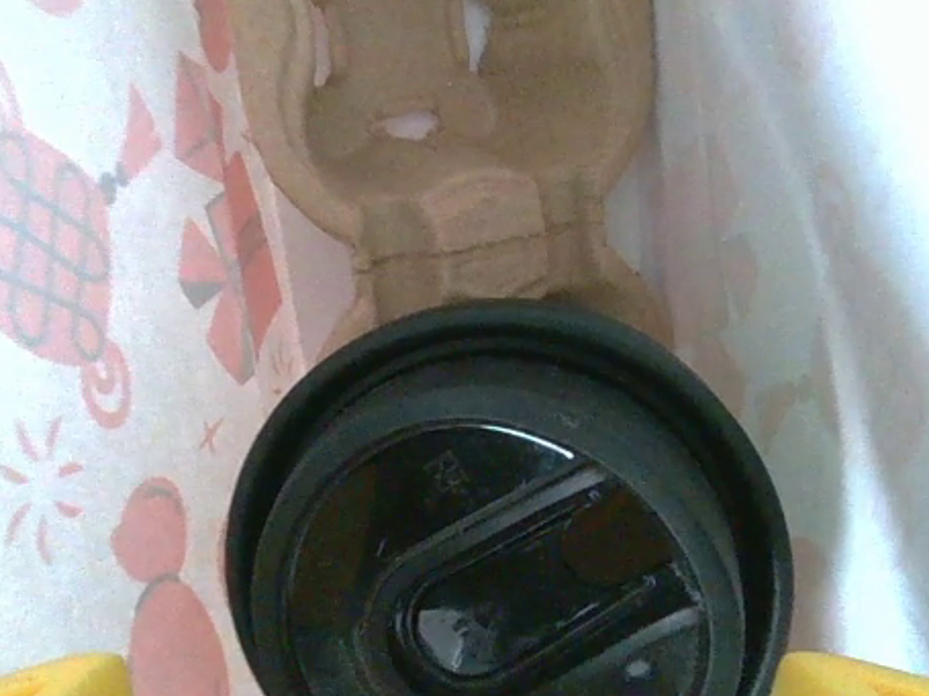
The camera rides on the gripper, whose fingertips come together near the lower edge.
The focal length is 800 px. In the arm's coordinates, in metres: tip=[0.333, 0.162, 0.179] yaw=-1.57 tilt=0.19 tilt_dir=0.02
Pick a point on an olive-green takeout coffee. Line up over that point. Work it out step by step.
Olive-green takeout coffee: pixel (509, 603)
Spot straight below the gripper: (451, 609)
Error right in the picture ≈ 0.008 m
Error up in the picture ≈ 0.002 m
Picture right, in the arm's axes = (cos(yaw), sin(yaw)) = (cos(-1.57), sin(-1.57)) = (0.001, -1.000)
Picture up, in the arm's axes = (-sin(yaw), cos(yaw)) = (1.000, 0.001)
Move = error right × picture right + error up × picture up = 0.008 × (0.001, -1.000) + 0.002 × (1.000, 0.001) = (0.002, -0.008) m
New position = tip + move = (0.333, 0.162) + (0.002, -0.008) = (0.335, 0.154) m
Length of the move = √(0.002² + (-0.008)²) = 0.008 m
Lined up already (within 0.02 m)? 0.008 < 0.02, so yes
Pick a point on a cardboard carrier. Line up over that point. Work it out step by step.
Cardboard carrier: pixel (437, 82)
Spot straight below the gripper: (451, 609)
Error right in the picture ≈ -0.002 m
Error up in the picture ≈ 0.083 m
Picture right, in the arm's axes = (cos(yaw), sin(yaw)) = (cos(-1.57), sin(-1.57)) = (0.001, -1.000)
Picture up, in the arm's axes = (-sin(yaw), cos(yaw)) = (1.000, 0.001)
Move = error right × picture right + error up × picture up = -0.002 × (0.001, -1.000) + 0.083 × (1.000, 0.001) = (0.083, 0.002) m
New position = tip + move = (0.333, 0.162) + (0.083, 0.002) = (0.416, 0.164) m
Length of the move = √(0.083² + 0.002²) = 0.083 m
Lined up already (within 0.02 m)? 0.083 ≥ 0.02, so no
